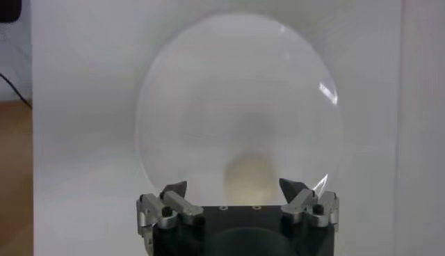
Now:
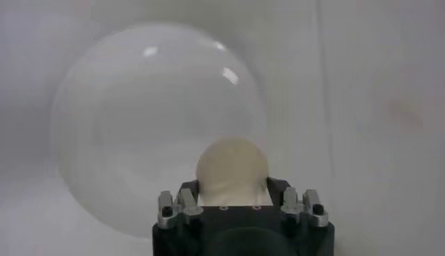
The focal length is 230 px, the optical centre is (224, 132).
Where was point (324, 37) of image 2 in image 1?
[406, 44]
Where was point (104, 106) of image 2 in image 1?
[185, 94]
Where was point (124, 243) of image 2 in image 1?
hidden
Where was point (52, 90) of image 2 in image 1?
[138, 72]
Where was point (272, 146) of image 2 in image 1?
[340, 155]
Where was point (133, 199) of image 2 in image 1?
[201, 192]
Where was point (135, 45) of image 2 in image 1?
[224, 35]
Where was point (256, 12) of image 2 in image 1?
[341, 12]
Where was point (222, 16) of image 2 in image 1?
[307, 13]
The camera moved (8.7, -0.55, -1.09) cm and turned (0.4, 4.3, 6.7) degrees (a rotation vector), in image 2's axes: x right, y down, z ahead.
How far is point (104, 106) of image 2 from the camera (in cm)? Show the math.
In image 1: (185, 94)
Lens distortion: small
Without the rotation = (185, 94) rotated by (-0.4, -4.3, -6.7) degrees = (163, 101)
Shift in x = 163 - 104 = 59 px
Pixels from centre = 163 - 224 = -61 px
Depth = (focal length · move right - pixels from centre · move ahead) / shift = (230 · 8.7 - (-61) · (-1.09)) / 59 = (2001 - 66.49) / 59 = 1934.51 / 59 = 32.8 cm
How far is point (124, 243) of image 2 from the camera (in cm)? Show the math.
In image 1: hidden, so can't triangulate
Depth by eye ≈ 33.3 cm
